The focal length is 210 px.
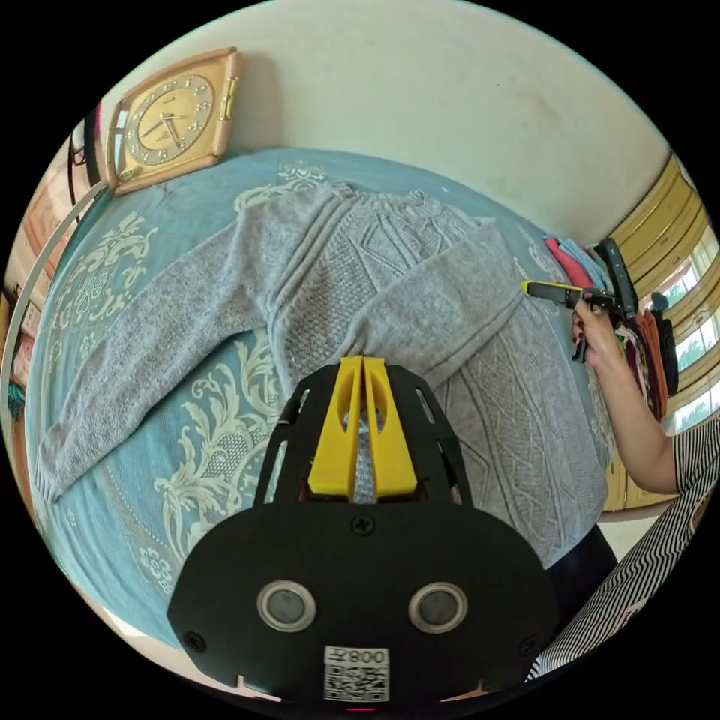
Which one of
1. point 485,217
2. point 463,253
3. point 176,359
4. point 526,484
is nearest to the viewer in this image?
point 176,359

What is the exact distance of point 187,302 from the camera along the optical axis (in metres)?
0.254

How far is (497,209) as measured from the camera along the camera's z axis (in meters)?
0.787

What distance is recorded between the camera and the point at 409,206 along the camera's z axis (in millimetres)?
479

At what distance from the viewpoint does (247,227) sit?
0.314 meters

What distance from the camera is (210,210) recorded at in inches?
13.42

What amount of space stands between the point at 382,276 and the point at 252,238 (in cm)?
25.5

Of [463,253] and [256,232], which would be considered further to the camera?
[463,253]

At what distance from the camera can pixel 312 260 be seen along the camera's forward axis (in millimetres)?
322

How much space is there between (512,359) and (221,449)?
0.536m

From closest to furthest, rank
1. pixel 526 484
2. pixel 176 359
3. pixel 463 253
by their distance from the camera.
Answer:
1. pixel 176 359
2. pixel 526 484
3. pixel 463 253

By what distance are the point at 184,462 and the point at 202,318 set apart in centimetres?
19.8

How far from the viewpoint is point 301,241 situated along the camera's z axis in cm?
33.0

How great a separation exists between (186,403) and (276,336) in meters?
0.159

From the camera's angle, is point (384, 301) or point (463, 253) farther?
point (463, 253)

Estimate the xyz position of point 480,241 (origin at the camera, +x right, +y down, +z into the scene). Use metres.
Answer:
(0.344, -0.365, 0.494)

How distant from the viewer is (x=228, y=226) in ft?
1.070

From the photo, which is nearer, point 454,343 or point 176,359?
point 176,359

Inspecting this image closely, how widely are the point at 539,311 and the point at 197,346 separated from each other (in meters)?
0.801

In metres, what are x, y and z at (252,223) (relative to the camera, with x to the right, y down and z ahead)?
(-0.216, -0.280, 0.323)

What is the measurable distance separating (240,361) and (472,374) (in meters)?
0.368

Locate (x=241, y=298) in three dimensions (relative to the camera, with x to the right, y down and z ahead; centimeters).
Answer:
(-17.8, -10.1, 27.1)

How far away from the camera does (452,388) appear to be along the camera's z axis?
0.315m
